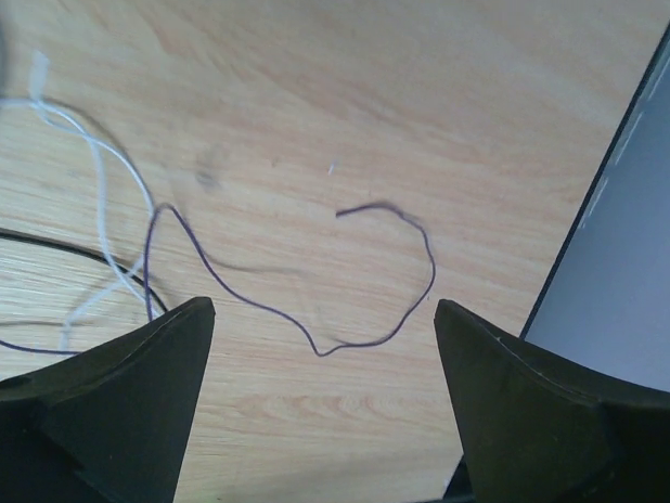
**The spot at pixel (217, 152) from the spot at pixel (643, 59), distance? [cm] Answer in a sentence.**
Between the spot at pixel (217, 152) and the spot at pixel (643, 59), the distance is 32.9 centimetres.

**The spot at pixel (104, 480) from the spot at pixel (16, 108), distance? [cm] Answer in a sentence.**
Between the spot at pixel (104, 480) and the spot at pixel (16, 108), the distance is 18.1 centimetres.

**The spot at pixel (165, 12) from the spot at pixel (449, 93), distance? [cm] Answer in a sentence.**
Between the spot at pixel (165, 12) and the spot at pixel (449, 93), the distance is 16.9 centimetres.

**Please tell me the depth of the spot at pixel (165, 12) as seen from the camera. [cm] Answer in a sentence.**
The spot at pixel (165, 12) appears at a camera distance of 19.7 centimetres.

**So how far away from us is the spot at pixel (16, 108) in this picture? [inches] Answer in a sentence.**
From the viewpoint of this photo, the spot at pixel (16, 108) is 7.4 inches away.

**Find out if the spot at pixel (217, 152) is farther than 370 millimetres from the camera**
No

